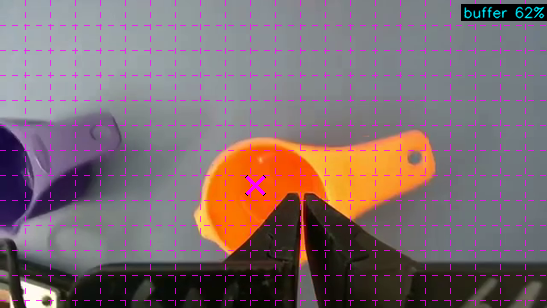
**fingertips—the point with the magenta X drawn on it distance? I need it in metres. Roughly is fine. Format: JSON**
{"value_m": 0.08}

